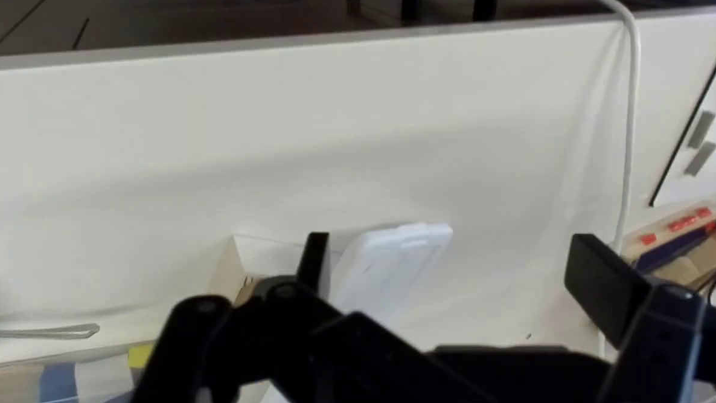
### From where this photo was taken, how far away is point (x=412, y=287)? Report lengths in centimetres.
57 cm.

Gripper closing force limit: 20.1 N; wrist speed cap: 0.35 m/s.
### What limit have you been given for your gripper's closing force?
My gripper's closing force is limited to 20.1 N.

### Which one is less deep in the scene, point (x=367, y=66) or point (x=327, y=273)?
Point (x=327, y=273).

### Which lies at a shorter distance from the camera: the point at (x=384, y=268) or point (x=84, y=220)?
Point (x=84, y=220).

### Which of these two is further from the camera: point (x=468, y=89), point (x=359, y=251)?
Point (x=468, y=89).

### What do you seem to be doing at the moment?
I seem to be reaching toward a white plastic object with my gripper open, though the exact task isn't clear.

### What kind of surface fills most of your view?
A plain white surface

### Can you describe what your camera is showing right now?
A black two-fingered gripper is in front of a white surface, with a white plastic object by one finger, a white cable on the right and a metal handle at the lower left.

